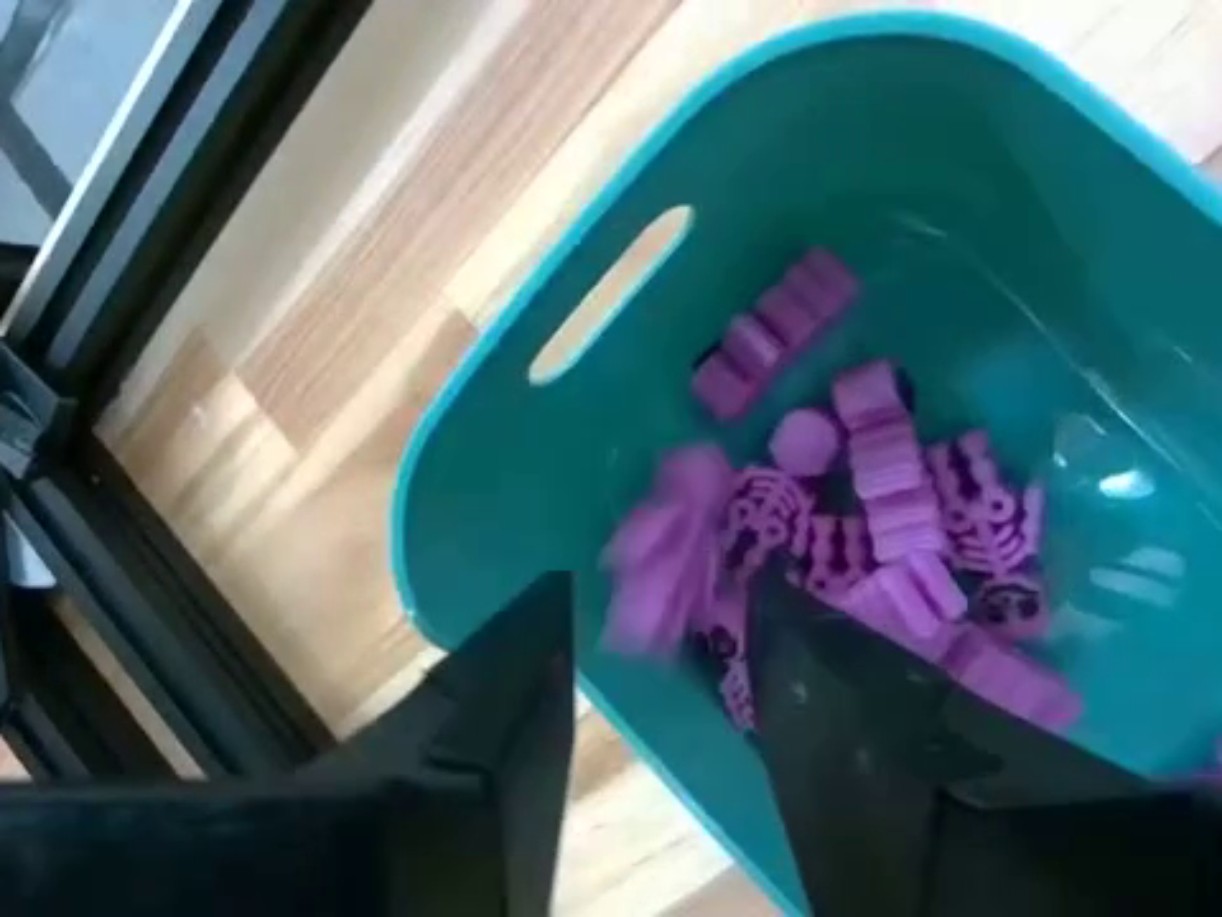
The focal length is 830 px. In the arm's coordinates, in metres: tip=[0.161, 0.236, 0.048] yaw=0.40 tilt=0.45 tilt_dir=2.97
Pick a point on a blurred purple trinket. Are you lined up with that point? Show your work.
Blurred purple trinket: pixel (655, 566)
Going straight down, the gripper lands at: (731, 550)
Error right in the image: about -0.012 m
Error up in the image: about -0.003 m
Image right, in the arm's axes = (cos(yaw), sin(yaw)) = (cos(0.40), sin(0.40)) = (0.921, 0.389)
Image up, in the arm's axes = (-sin(yaw), cos(yaw)) = (-0.389, 0.921)
Move = error right * image right + error up * image up = -0.012 * (0.921, 0.389) + (-0.003) * (-0.389, 0.921) = (-0.010, -0.007) m
Target = tip + move = (0.161, 0.236) + (-0.010, -0.007) = (0.151, 0.229) m
Distance to move = sqrt((-0.010)^2 + (-0.007)^2) = 0.012 m
Lined up (within 0.02 m)? 0.012 < 0.02, so yes
